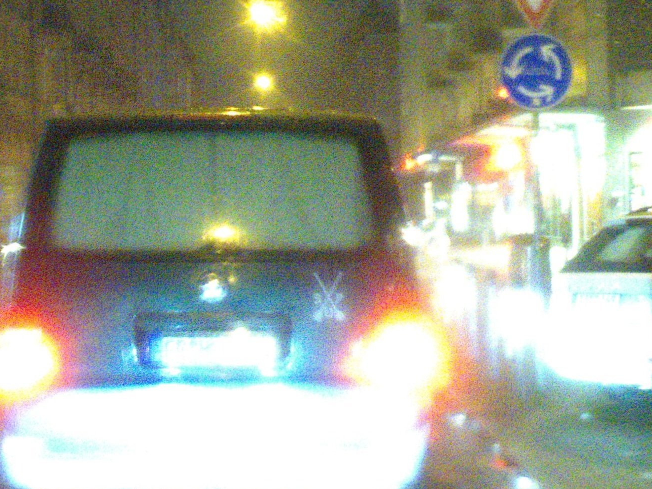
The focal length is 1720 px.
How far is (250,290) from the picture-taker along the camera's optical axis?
6.95 m

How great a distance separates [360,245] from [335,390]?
0.61m

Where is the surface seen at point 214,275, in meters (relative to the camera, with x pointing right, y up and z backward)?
(-0.45, -0.12, -6.93)

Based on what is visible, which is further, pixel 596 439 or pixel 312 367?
pixel 596 439

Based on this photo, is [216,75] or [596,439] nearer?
[216,75]

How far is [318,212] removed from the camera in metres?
7.12

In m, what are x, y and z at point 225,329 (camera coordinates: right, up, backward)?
(-0.41, -0.34, -6.99)

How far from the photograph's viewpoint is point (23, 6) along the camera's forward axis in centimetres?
5427

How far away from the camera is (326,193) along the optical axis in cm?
706

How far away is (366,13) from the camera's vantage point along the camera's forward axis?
13.4 m

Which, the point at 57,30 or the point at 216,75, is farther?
the point at 57,30

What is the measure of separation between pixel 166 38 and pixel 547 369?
17.3 ft

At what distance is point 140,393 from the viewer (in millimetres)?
6906

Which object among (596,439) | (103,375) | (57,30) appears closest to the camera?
(103,375)

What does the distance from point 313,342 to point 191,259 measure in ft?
1.95

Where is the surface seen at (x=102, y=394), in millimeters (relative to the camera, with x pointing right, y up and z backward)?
(-893, -595, -6861)

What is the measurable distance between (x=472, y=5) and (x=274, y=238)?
677 centimetres

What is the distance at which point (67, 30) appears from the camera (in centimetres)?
6123

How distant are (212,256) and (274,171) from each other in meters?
0.45

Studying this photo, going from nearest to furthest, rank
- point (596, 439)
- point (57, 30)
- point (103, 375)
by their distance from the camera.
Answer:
1. point (103, 375)
2. point (596, 439)
3. point (57, 30)

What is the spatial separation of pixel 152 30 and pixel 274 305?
1203 millimetres

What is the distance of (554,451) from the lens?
35.4 ft

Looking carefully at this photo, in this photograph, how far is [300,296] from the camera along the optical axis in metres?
6.95
